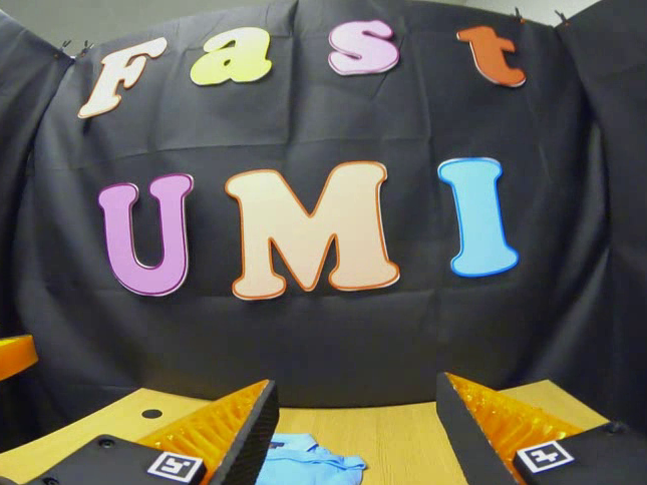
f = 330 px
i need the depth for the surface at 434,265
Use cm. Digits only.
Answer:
64.5
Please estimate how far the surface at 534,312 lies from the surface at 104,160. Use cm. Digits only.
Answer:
116.9
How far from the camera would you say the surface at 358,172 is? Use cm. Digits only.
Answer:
68.6
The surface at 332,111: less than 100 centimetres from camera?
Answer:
Yes
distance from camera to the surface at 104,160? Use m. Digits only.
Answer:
0.683
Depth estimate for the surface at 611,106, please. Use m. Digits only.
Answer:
0.591
